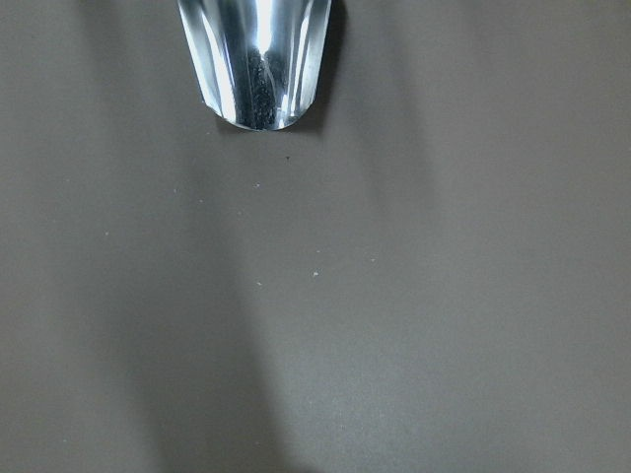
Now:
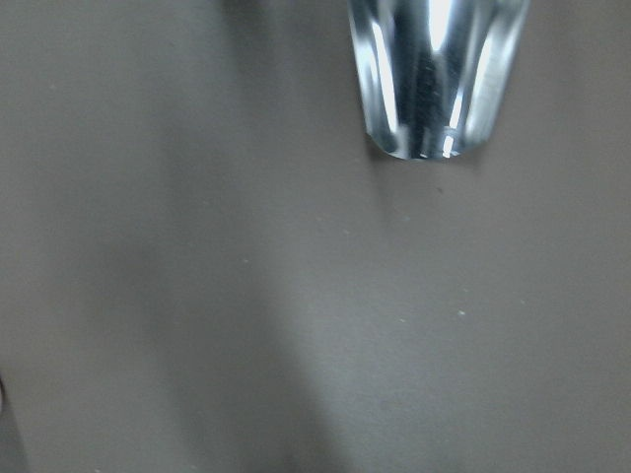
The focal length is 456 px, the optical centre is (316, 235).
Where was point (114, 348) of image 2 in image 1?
out of view
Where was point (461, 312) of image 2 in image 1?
[315, 273]
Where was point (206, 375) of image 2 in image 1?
[76, 347]
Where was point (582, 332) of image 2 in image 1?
[434, 288]
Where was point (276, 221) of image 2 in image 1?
[136, 194]
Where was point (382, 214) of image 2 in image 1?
[234, 183]
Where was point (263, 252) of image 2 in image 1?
[125, 225]
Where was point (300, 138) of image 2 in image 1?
[154, 116]
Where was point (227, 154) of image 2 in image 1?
[87, 134]
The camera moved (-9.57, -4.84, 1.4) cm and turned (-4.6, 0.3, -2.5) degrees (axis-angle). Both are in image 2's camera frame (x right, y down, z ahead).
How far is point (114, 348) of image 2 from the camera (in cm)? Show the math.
In image 1: out of view, so can't triangulate
Estimated depth ≈ 29.9 cm
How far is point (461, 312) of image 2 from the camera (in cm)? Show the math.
In image 1: (315, 273)
Lens distortion: small
Without the rotation = (315, 273) rotated by (4.6, -0.3, 2.5) degrees = (312, 236)
Disparity in x = 312 − 461 = -149 px
Pixels from centre = 312 − 316 = -4 px
Depth = (focal length × move right − pixels from centre × move ahead) ÷ disparity = (456 × (-9.57) − (-4) × 1.4) ÷ (-149) = (-4363.92 − (-5.6)) ÷ (-149) = -4358.32 ÷ (-149) = 29.3 cm
